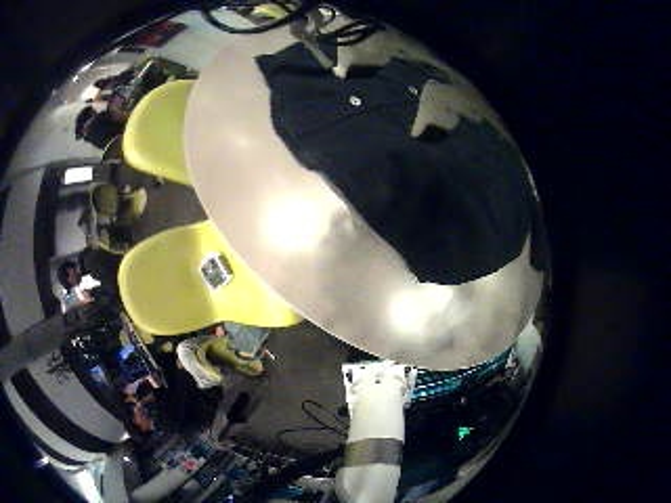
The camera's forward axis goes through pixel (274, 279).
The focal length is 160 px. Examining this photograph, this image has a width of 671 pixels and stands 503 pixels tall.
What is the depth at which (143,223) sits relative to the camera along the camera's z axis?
195.8cm

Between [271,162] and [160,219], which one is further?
[160,219]

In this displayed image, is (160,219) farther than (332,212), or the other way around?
(160,219)

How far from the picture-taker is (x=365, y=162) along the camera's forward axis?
0.113 metres

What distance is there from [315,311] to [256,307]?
47.0cm

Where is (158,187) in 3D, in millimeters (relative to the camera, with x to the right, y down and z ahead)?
(-1502, -1203, 1578)

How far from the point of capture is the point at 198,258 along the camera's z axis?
733mm

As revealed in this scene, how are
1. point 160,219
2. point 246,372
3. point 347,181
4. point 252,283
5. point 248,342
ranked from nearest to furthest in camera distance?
point 347,181 < point 252,283 < point 248,342 < point 246,372 < point 160,219

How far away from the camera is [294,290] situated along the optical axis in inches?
7.75

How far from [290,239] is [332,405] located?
1.724 meters

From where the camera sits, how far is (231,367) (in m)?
1.346

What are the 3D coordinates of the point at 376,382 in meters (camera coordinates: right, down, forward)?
(0.181, 0.182, 0.211)

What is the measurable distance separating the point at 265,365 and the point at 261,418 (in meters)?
1.251

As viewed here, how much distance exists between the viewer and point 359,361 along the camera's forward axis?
23.5 centimetres

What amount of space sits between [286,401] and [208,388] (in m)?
0.955

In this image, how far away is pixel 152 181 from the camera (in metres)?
1.625

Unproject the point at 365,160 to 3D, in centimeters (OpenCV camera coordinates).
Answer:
(8.9, -11.3, 11.2)

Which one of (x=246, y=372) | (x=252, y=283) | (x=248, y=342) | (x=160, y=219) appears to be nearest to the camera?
(x=252, y=283)

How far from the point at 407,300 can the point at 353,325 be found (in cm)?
7.0

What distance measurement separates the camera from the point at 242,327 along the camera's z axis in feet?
3.680

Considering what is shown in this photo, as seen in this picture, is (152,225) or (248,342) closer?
(248,342)

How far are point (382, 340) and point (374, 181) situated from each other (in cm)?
17.6

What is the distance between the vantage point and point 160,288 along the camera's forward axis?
593mm
